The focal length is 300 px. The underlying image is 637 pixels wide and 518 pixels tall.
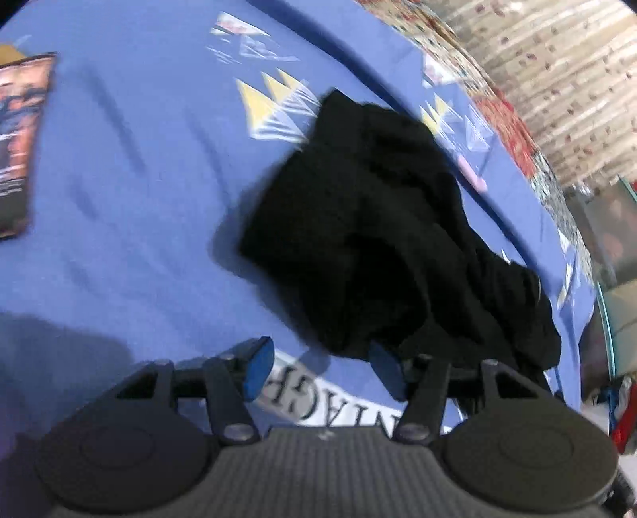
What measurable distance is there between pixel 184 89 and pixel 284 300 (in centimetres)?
16.1

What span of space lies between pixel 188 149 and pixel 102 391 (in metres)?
0.133

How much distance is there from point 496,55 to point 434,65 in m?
0.734

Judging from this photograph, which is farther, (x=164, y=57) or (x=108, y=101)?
(x=164, y=57)

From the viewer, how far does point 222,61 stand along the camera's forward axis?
196 millimetres

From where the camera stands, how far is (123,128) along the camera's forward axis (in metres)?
0.123

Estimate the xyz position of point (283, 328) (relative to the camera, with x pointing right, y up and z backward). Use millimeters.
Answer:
(-23, -28, -154)

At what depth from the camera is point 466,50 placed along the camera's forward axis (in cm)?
78.3

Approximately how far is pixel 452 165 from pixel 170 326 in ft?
1.472

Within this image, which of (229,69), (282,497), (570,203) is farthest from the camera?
(570,203)

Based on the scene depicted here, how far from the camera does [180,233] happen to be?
13.2cm

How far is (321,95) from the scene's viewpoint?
0.274m

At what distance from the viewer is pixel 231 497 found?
4.0 centimetres

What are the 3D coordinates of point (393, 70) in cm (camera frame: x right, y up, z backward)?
(10.1, 30.8, -36.4)

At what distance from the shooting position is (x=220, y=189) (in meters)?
0.154

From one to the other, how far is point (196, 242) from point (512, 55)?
1.247 meters

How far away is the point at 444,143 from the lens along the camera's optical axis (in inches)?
15.71

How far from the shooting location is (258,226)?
0.145m

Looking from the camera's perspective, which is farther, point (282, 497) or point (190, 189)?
point (190, 189)

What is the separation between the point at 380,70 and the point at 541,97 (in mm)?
977

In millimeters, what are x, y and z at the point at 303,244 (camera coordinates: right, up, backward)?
(-11, 15, -142)

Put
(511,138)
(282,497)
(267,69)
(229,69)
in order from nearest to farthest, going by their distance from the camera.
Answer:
(282,497) → (229,69) → (267,69) → (511,138)

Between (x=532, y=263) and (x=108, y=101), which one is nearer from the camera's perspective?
(x=108, y=101)
